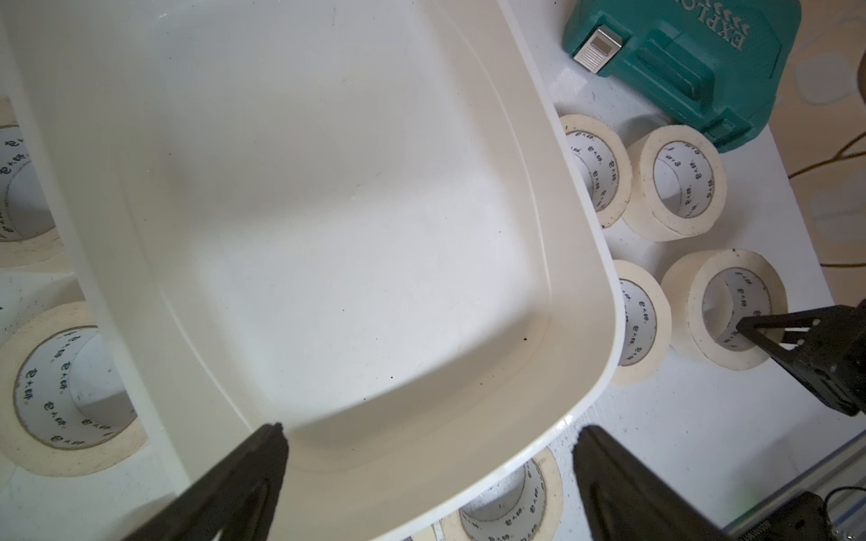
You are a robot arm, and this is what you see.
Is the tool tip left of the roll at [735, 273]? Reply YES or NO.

YES

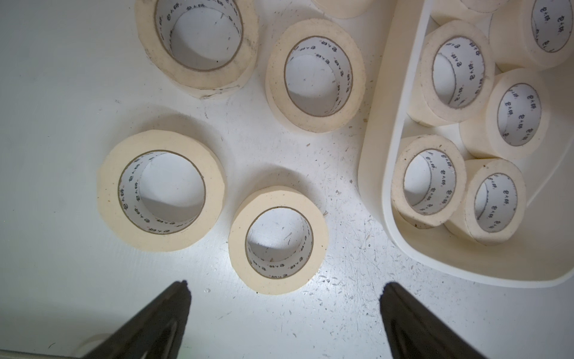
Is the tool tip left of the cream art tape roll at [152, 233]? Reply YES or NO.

NO

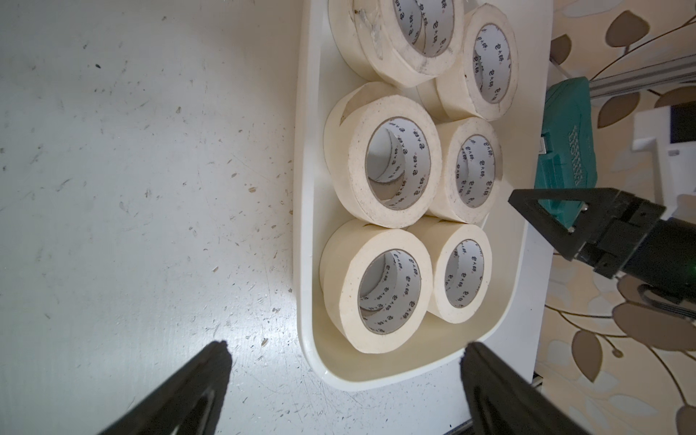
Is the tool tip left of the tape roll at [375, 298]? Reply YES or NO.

YES

